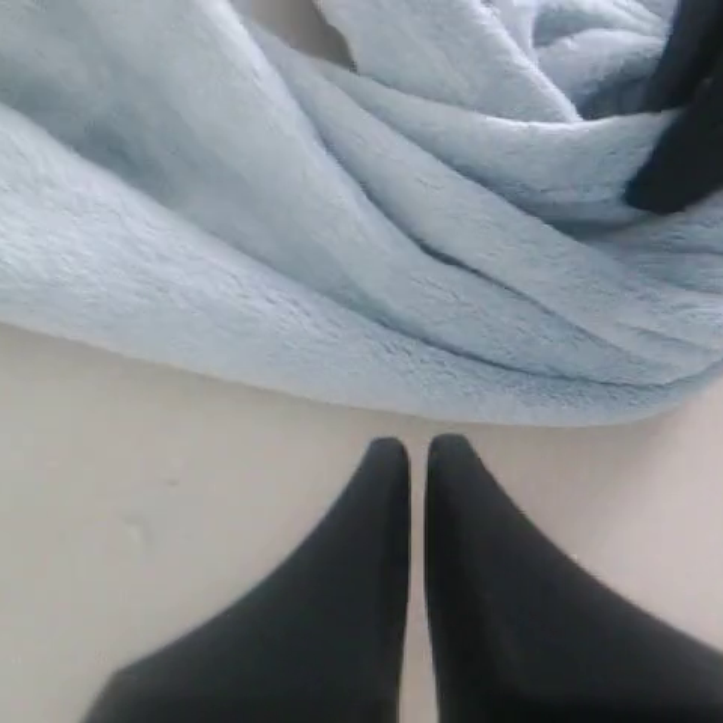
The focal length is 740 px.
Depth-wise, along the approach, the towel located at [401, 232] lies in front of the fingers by 5.1 in.
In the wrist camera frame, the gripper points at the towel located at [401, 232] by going up.
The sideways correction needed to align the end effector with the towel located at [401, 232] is 0.3 in left.
